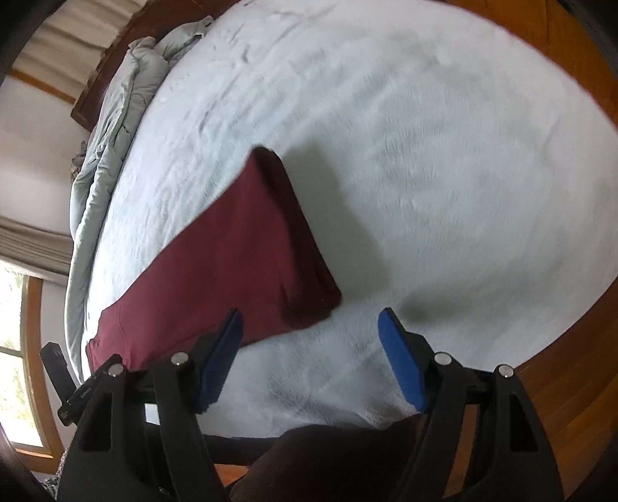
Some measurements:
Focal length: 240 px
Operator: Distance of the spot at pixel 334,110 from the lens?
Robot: 181 millimetres
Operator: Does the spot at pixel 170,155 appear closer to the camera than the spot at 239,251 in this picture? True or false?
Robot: false
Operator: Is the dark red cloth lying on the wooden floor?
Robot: No, it isn't.
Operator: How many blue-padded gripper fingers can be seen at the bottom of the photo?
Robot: There are two blue-padded fingers.
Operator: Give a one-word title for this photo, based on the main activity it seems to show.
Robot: Folding
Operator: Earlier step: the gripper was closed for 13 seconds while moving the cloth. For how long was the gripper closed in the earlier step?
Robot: The gripper was closed for 13 seconds.
